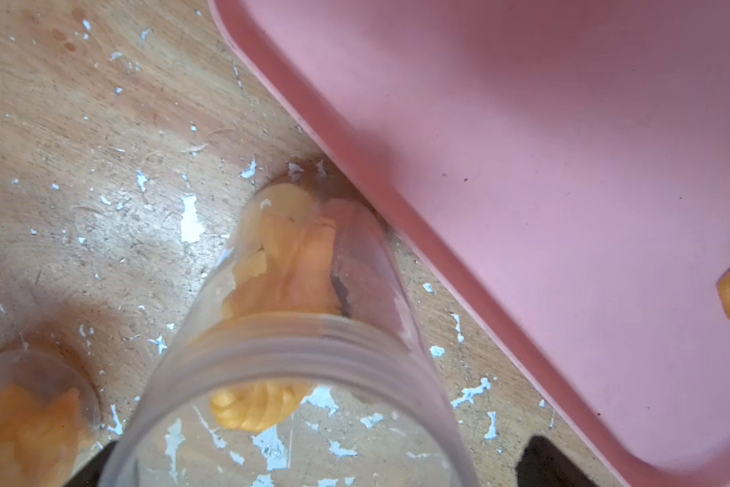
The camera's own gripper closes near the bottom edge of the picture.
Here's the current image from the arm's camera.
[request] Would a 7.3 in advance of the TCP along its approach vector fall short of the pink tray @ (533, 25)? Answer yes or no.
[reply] no
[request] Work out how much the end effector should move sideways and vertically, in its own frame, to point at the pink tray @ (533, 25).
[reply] 72 mm right, then 71 mm up
